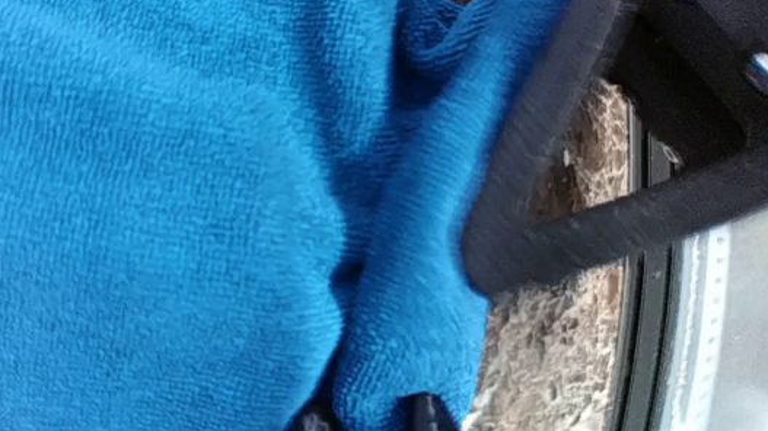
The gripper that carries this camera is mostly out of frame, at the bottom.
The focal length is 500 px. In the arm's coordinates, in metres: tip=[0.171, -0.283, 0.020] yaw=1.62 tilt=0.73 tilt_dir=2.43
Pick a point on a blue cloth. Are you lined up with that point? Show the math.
Blue cloth: pixel (203, 124)
Spot straight below the gripper: (372, 419)
Error right in the picture ≈ -0.032 m
Error up in the picture ≈ 0.059 m
Picture right, in the arm's axes = (cos(yaw), sin(yaw)) = (cos(1.62), sin(1.62)) = (-0.049, 0.999)
Picture up, in the arm's axes = (-sin(yaw), cos(yaw)) = (-0.999, -0.049)
Move = error right · picture right + error up · picture up = -0.032 · (-0.049, 0.999) + 0.059 · (-0.999, -0.049) = (-0.057, -0.035) m
Goal = tip + move = (0.171, -0.283) + (-0.057, -0.035) = (0.114, -0.318) m
Distance to move = √((-0.057)² + (-0.035)²) = 0.067 m
Lined up (within 0.02 m)? 0.067 ≥ 0.02, so no
